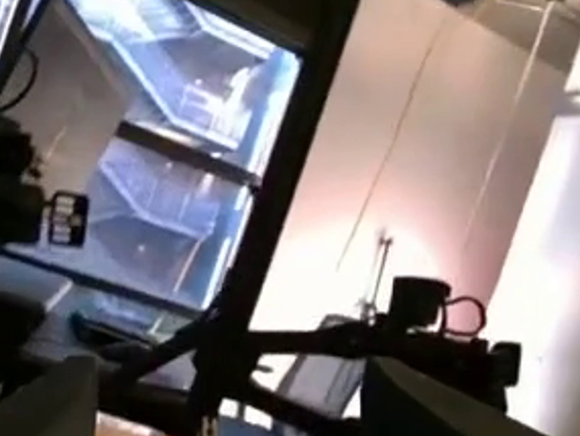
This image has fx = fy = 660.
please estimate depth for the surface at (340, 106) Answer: approximately 2880 mm
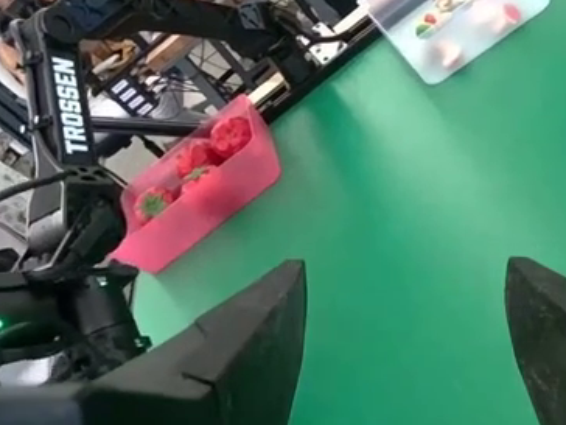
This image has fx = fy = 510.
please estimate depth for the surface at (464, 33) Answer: approximately 551 mm
